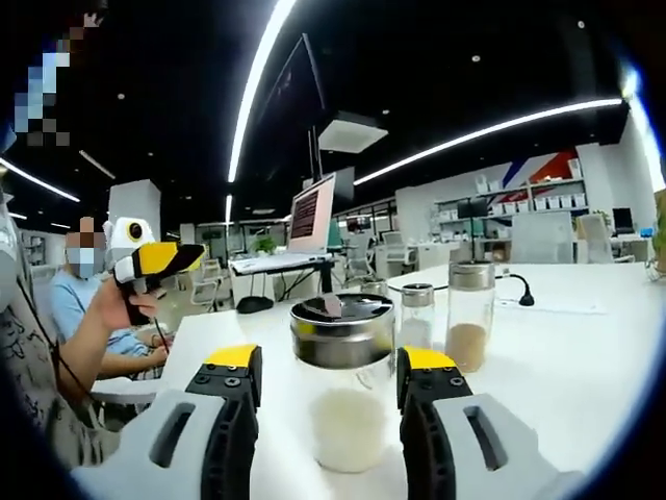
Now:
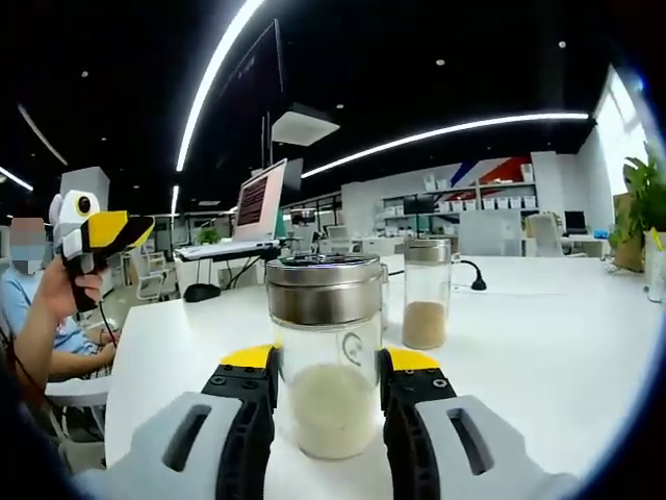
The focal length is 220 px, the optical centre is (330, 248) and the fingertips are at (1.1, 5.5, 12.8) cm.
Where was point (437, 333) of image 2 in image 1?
[478, 356]
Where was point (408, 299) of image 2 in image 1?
[451, 323]
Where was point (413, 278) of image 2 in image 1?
[456, 302]
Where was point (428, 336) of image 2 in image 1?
[469, 359]
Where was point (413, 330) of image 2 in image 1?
[455, 353]
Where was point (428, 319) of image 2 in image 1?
[469, 341]
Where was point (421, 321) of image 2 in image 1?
[463, 343]
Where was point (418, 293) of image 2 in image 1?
[461, 316]
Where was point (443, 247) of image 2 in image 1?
[487, 272]
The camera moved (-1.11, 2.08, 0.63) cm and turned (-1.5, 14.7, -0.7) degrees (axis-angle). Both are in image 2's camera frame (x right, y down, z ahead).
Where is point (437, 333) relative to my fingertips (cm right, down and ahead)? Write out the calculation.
Same point in image 1: (478, 356)
Lens distortion: too large to triangulate
Depth ≈ 21.5 cm
Right of the camera ≈ 12.2 cm
Down from the camera ≈ 9.6 cm
From the fingertips = (right, down, depth) - fingertips = (12.2, 9.6, 21.5) - (1.1, 5.5, 12.8) = (11.1, 4.1, 8.7) cm
Between the fingers? no
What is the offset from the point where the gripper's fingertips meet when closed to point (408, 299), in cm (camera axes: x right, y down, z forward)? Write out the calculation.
Same point in image 1: (451, 323)
Lens distortion: too large to triangulate
Depth ≈ 23.2 cm
Right of the camera ≈ 8.8 cm
Down from the camera ≈ 5.7 cm
From the fingertips = (right, down, depth) - fingertips = (8.8, 5.7, 23.2) - (1.1, 5.5, 12.8) = (7.7, 0.2, 10.4) cm
Between the fingers? no
